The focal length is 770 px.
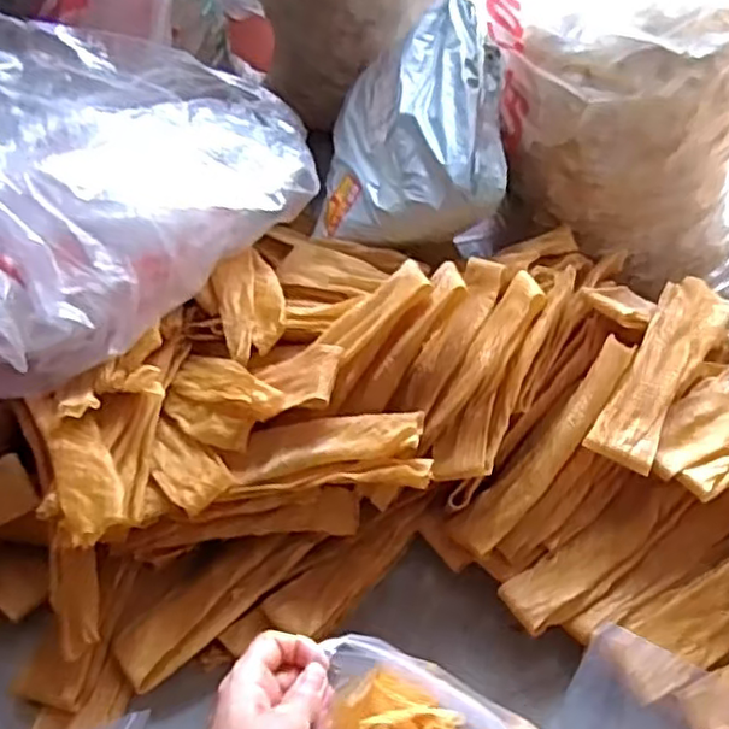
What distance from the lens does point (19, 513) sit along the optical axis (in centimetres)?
95.2

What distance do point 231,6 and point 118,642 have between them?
1.03 m

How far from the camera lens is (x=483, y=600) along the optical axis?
0.91 metres

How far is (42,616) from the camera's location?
923 millimetres

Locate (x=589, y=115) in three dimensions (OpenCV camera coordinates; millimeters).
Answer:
(291, -305, 988)

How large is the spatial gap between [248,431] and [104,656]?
0.30 m

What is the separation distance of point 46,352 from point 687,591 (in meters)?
0.78

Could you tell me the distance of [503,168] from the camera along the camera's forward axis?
41.13 inches

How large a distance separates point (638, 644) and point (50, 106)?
3.059ft

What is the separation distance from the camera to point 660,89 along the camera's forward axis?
970mm

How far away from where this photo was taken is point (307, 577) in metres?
0.88

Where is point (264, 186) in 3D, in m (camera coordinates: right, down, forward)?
(-0.121, -0.222, 1.064)

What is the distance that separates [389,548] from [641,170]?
0.60 metres

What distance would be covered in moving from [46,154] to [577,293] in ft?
2.11

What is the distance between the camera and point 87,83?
100.4 cm

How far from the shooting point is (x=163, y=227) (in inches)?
38.05

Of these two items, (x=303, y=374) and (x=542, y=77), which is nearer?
(x=303, y=374)

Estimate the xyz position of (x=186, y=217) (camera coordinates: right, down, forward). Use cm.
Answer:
(-20.8, -16.8, 99.6)

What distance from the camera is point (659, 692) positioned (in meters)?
0.74
